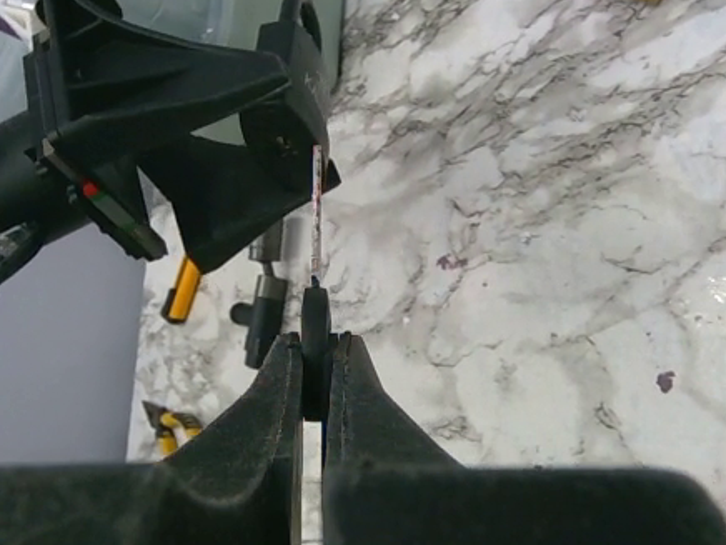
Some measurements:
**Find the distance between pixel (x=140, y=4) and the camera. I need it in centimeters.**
Somewhere near 42.4 cm.

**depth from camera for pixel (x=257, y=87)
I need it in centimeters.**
Approximately 23.8 cm.

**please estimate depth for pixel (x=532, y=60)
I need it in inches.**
Roughly 14.5 in from the viewpoint.

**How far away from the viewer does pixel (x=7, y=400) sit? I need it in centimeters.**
Its depth is about 75.2 cm.

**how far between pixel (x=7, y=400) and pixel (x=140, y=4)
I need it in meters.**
About 0.535 m.

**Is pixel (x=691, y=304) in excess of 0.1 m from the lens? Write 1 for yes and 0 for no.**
1

